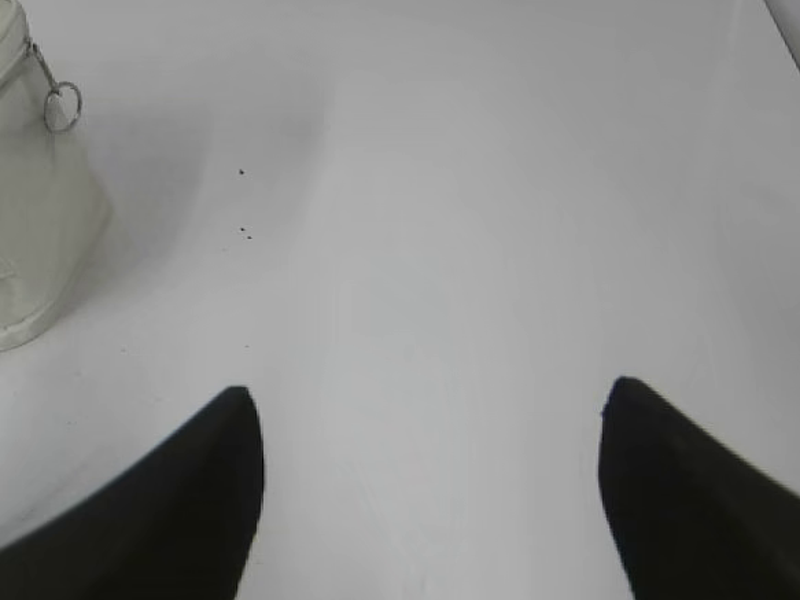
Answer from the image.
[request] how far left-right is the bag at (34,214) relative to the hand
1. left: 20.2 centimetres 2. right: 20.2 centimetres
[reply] 1. left: 20.2 centimetres
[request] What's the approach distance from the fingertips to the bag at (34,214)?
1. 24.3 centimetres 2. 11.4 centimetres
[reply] 1. 24.3 centimetres
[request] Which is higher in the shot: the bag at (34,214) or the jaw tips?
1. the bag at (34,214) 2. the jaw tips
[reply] 1. the bag at (34,214)
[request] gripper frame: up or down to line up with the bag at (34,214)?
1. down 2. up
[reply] 1. down
